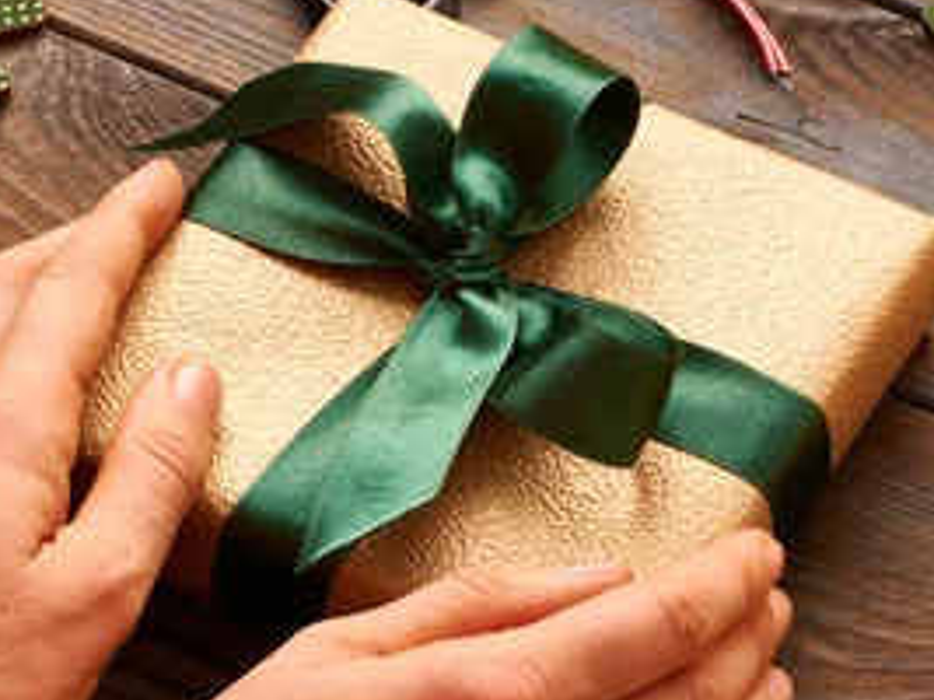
<question>From this vantage point, how far off is the green satin ribbon located at x=470, y=309? In cm, please. Leave out the unit.</question>
<answer>99.8</answer>
<question>I'd like the distance from the camera to the gold wrapped gift box located at x=624, y=250. In cm, please. Leave out the unit.</question>
<answer>102.2</answer>
<question>What's the z-distance of pixel x=652, y=400 from the camera? In cm, please. Leave out the unit.</question>
<answer>97.1</answer>
<question>Could you estimate how far pixel x=907, y=481 is from the camera? In cm, please. Leave out the unit.</question>
<answer>104.0</answer>
<question>Where along the depth axis is pixel x=834, y=348, counting from the camera? In cm, please. Leave out the unit.</question>
<answer>100.4</answer>
<question>How far apart, point to point, are the green satin ribbon located at x=470, y=309 and the gold wrapped gift box located at x=624, y=250? In cm, please. Leave out the unit.</question>
<answer>5.0</answer>
